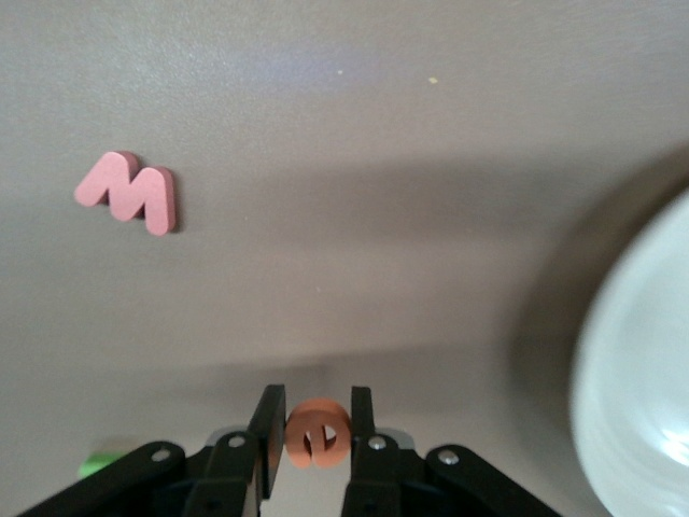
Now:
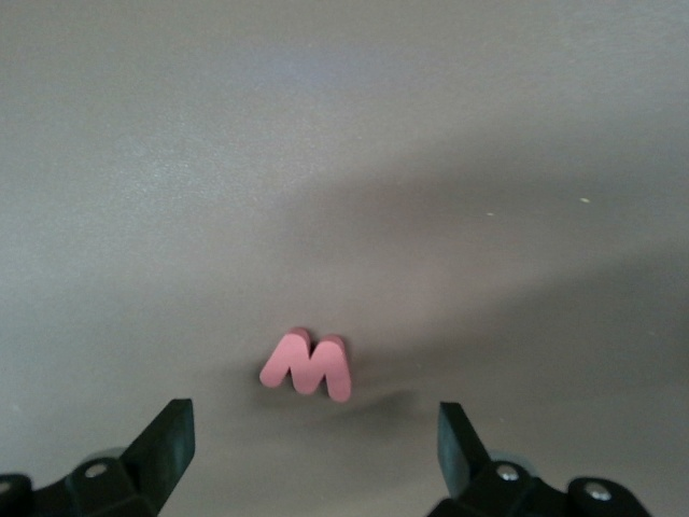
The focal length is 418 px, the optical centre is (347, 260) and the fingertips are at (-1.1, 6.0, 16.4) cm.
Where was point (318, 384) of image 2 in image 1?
[136, 213]
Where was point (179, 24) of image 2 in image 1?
out of view
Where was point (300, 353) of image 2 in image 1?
[121, 176]
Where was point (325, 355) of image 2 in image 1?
[147, 183]
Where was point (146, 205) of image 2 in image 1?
out of view
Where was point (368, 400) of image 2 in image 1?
[188, 241]
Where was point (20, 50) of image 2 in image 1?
out of view
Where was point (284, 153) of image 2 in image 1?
out of view
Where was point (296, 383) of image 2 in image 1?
[113, 207]
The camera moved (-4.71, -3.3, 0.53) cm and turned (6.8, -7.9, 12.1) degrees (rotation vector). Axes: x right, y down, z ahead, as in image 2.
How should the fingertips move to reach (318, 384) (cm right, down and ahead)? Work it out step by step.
Same point in image 1: (136, 213)
Lens distortion: small
With the camera's turn undone = (136, 213) rotated by (-6.8, 7.9, -12.1) degrees = (204, 301)
Shift in x = 204 - 318 = -114 px
Pixels from centre = 204 - 347 = -143 px
Depth = (focal length * move right - pixels from centre * move ahead) / shift = (418 * (-4.71) - (-143) * 0.53) / (-114) = (-1968.78 - (-75.79)) / (-114) = -1892.99 / (-114) = 16.6 cm
Right of the camera = (x - centre x) * depth / focal length = (318 - 347) * 16.6 / 418 = -1.2 cm
Down from the camera = (y - centre y) * depth / focal length = (384 - 260) * 16.6 / 418 = 4.9 cm
From the fingertips = (right, down, depth) - fingertips = (-1.2, 4.9, 16.6) - (-1.1, 6.0, 16.4) = (-0.1, -1.1, 0.2) cm
Is that point where the fingertips would close? yes
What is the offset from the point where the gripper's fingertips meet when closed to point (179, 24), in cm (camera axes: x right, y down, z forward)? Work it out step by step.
Same point in image 1: out of view, so can't triangulate
Depth ~ 14.9 cm
Right of the camera = (x - centre x) * depth / focal length = (179 - 347) * 14.9 / 418 = -6.0 cm
Down from the camera = (y - centre y) * depth / focal length = (24 - 260) * 14.9 / 418 = -8.4 cm
From the fingertips = (right, down, depth) - fingertips = (-6.0, -8.4, 14.9) - (-1.1, 6.0, 16.4) = (-4.9, -14.4, -1.5) cm
Is that point where the fingertips would close? no
